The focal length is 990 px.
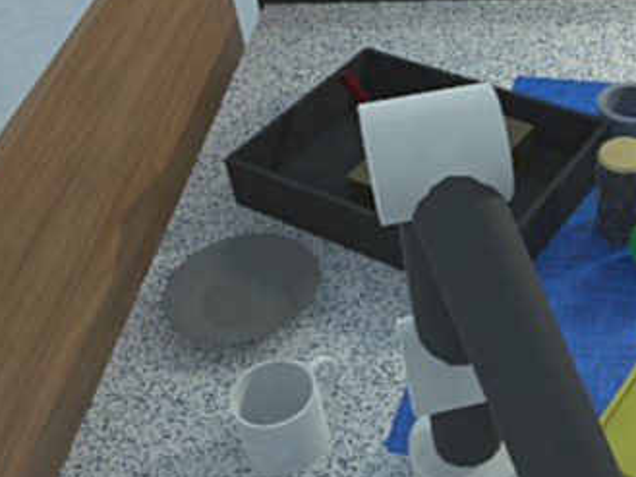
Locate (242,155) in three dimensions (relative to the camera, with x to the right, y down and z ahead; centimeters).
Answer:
(-9.4, -10.7, 131.3)

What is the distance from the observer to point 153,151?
1446 mm

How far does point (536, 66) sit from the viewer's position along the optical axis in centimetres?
148.2

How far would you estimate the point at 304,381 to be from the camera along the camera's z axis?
3.386 feet

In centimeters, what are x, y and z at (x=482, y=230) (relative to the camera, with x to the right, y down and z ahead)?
(11.2, -0.5, 67.8)

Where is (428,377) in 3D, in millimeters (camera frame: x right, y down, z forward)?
(93, 118, 841)

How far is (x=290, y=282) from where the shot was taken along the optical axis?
1212 millimetres

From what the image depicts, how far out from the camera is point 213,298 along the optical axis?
1.22m

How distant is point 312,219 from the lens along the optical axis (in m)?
1.26

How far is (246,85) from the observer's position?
156.2 cm

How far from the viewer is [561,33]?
154.0 centimetres

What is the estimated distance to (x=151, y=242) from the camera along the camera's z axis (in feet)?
4.72
